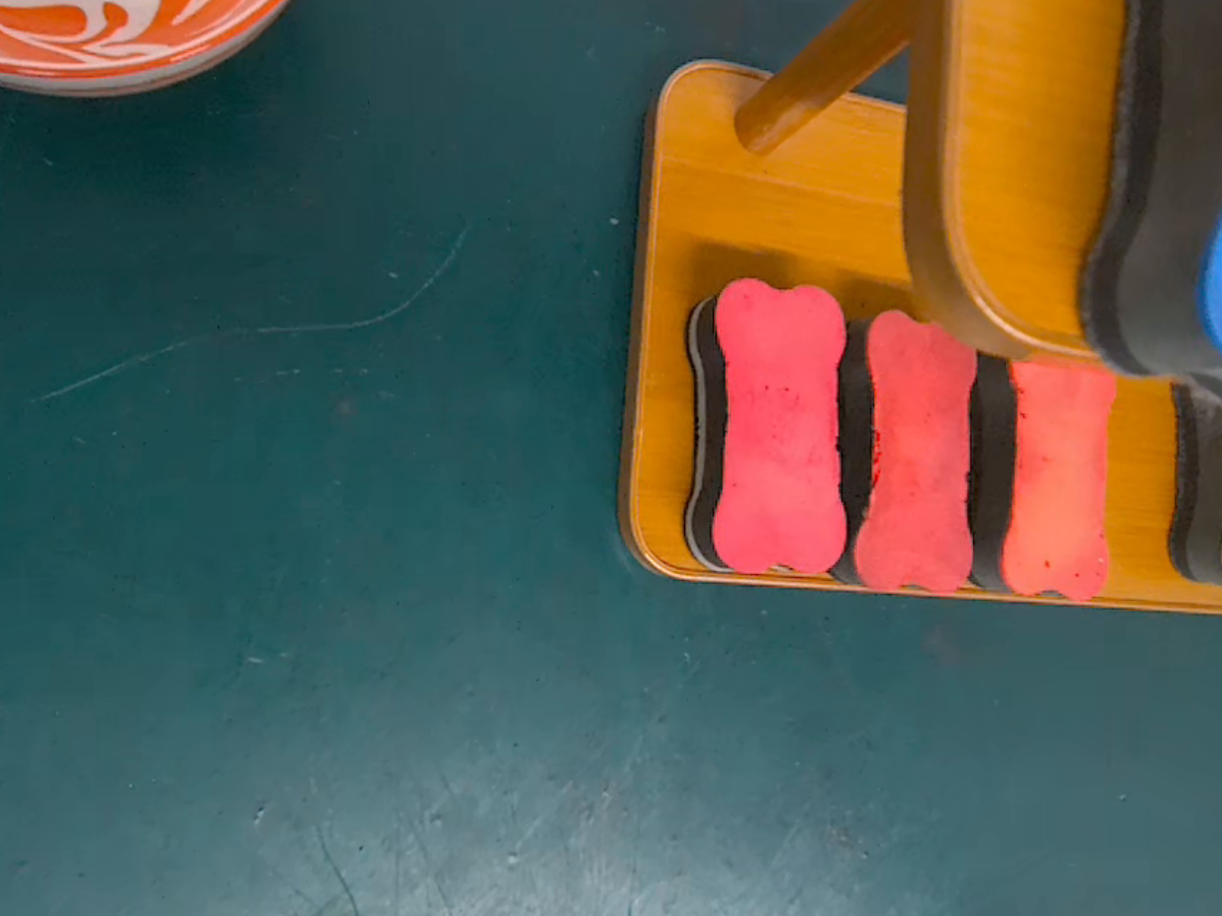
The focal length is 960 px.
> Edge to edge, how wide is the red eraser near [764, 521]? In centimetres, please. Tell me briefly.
About 3.6 cm across.
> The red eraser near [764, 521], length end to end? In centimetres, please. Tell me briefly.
About 6.9 cm, I think.
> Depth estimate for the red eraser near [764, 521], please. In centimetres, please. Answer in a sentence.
The red eraser near [764, 521] sits about 24.3 cm away.
